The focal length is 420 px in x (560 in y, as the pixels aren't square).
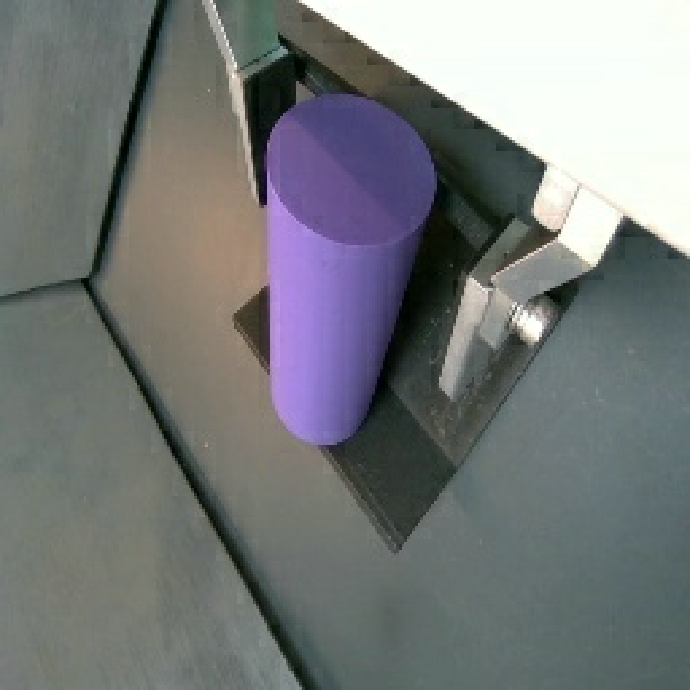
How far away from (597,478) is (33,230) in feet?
1.316

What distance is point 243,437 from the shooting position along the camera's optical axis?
0.277 metres

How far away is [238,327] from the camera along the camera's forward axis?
0.723ft

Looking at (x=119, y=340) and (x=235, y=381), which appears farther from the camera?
(x=119, y=340)

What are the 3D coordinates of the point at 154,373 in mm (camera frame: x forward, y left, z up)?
(325, 141, -17)

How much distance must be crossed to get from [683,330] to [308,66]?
0.152 m

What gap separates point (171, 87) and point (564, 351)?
0.897 feet

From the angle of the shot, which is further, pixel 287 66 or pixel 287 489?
pixel 287 489

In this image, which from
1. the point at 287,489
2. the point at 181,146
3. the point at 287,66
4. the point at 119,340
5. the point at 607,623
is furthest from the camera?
the point at 119,340

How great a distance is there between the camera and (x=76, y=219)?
33.2 cm

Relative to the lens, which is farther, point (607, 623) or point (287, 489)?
point (287, 489)

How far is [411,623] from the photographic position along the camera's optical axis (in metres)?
0.220

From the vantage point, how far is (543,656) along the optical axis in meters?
0.185

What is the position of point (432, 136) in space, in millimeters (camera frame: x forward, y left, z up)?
(193, -44, 72)

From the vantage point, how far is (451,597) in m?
0.206

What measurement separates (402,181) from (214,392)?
207mm

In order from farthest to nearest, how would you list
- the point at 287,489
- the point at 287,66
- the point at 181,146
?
the point at 181,146 → the point at 287,489 → the point at 287,66

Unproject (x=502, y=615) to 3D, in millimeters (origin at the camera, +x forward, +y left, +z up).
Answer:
(193, -77, -94)

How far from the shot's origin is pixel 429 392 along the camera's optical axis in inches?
7.71

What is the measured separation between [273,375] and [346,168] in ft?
0.265

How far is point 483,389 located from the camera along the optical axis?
0.599 ft

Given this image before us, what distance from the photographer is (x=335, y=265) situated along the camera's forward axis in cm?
11.3

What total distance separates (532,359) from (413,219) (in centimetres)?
9.0
